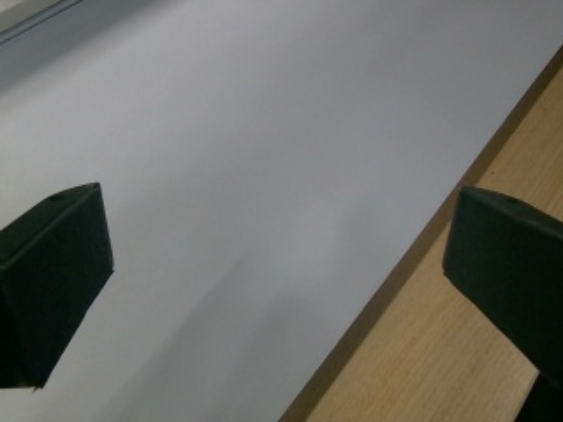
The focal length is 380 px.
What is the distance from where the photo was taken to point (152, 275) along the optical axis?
5.51 inches

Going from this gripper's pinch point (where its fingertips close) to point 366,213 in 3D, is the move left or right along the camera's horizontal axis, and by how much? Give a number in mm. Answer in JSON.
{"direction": "right", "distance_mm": 33}

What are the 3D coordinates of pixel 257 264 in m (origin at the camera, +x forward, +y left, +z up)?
(0.143, 0.009, -0.020)

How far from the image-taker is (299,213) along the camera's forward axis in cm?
15.6

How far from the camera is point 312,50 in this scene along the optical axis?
212 mm

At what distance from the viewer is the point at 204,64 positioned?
20.6 centimetres

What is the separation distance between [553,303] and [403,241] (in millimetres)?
80

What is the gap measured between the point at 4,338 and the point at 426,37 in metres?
0.234

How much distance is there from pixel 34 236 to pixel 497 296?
0.307 feet

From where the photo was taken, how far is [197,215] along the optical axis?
154 millimetres

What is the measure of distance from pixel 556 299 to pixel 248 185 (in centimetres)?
11.5

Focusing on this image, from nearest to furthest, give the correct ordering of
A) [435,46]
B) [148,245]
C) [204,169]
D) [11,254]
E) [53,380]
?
1. [11,254]
2. [53,380]
3. [148,245]
4. [204,169]
5. [435,46]

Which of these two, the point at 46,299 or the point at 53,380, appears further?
the point at 53,380

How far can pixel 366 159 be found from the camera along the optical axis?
172mm

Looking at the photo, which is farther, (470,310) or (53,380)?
(470,310)

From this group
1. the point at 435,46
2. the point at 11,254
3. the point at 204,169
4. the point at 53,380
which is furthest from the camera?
the point at 435,46

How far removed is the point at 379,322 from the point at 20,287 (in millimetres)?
121

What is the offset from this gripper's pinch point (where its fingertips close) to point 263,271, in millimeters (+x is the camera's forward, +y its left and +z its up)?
(30, 8, -21)

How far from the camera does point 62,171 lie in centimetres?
16.5

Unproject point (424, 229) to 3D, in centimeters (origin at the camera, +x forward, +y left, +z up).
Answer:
(15.4, -5.6, -0.7)

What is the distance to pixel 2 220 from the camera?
0.150 metres

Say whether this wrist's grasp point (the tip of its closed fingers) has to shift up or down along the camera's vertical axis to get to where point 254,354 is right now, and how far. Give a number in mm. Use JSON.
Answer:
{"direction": "down", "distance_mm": 45}

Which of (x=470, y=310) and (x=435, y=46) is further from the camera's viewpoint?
(x=435, y=46)

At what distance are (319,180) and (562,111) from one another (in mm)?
143

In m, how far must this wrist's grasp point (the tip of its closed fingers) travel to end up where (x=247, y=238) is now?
0.041

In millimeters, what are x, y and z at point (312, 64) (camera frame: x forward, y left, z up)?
(206, -16, 79)

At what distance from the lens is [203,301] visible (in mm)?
135
